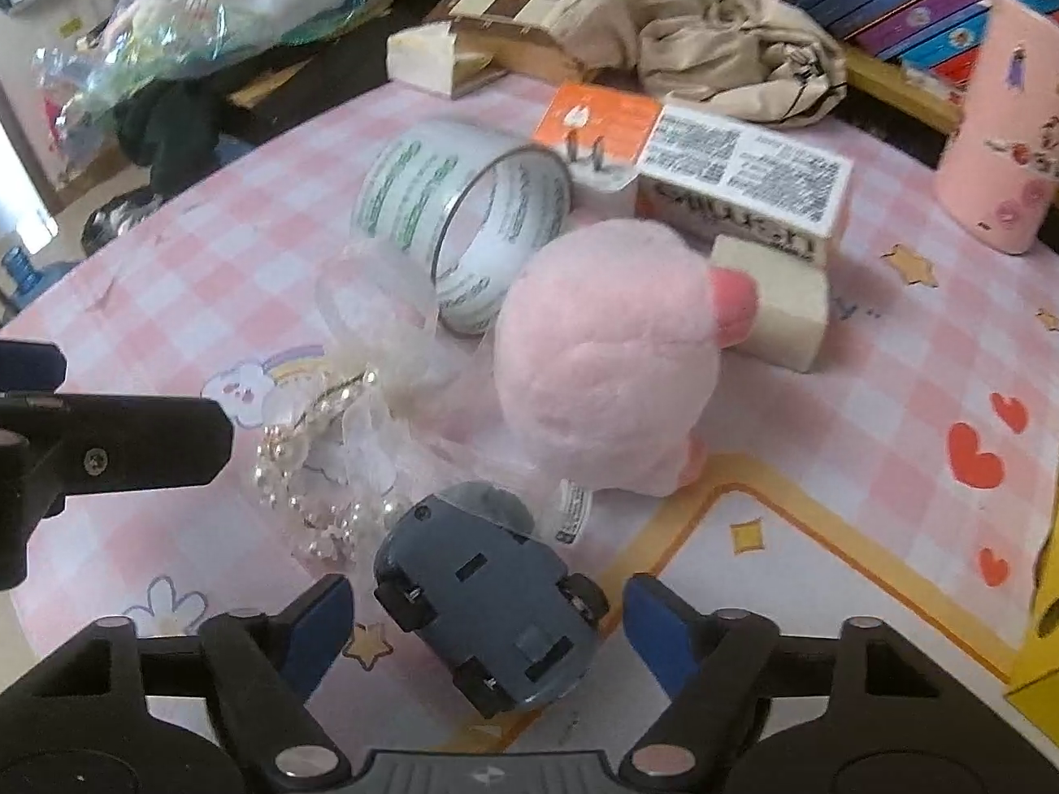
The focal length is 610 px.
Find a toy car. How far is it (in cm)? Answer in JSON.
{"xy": [487, 600], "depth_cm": 14.7}
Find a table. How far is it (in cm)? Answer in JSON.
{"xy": [180, 291], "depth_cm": 29.6}
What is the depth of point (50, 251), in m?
1.751
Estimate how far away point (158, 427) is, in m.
0.107
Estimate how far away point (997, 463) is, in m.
0.198
